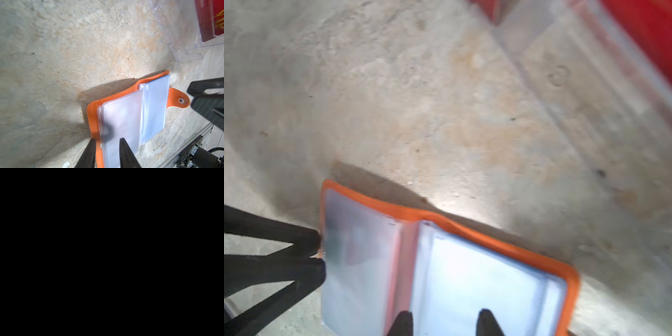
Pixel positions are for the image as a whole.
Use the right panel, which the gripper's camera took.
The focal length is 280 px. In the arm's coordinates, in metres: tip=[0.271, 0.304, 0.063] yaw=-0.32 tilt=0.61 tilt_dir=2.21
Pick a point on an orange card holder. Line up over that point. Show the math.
Orange card holder: pixel (573, 288)
Where the gripper would land: (484, 267)
Gap right in the picture ≈ 0.039 m
Gap up in the picture ≈ 0.000 m
Picture right, in the arm's axes = (cos(yaw), sin(yaw)) = (cos(-0.32), sin(-0.32)) = (0.949, -0.315)
Picture up, in the arm's axes = (-sin(yaw), cos(yaw)) = (0.315, 0.949)
Move = gap right · picture right + gap up · picture up = 0.039 · (0.949, -0.315) + 0.000 · (0.315, 0.949) = (0.037, -0.012) m
Target = tip + move = (0.271, 0.304) + (0.037, -0.012) = (0.308, 0.292) m
Distance to move = √(0.037² + (-0.012)²) = 0.039 m
Lined up before the move (within 0.02 m)? 0.039 ≥ 0.02, so no
